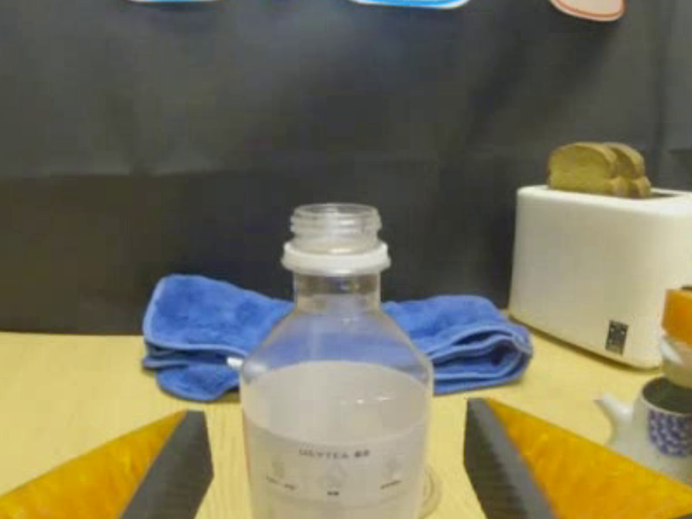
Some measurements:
<question>Is the teapot at x=685, y=419 nearer than 500 millimeters to the camera or not?</question>
<answer>yes</answer>
<question>Under 300 millimeters from the camera, the point at x=582, y=296?</question>
<answer>no</answer>
<question>How distant is the teapot at x=685, y=419 from the point at x=447, y=21? Roughly is fine.</question>
<answer>approximately 482 millimeters</answer>
<question>How far into the scene is the point at x=523, y=12, counting from the camera? Roughly is fine.</question>
<answer>approximately 548 millimeters</answer>
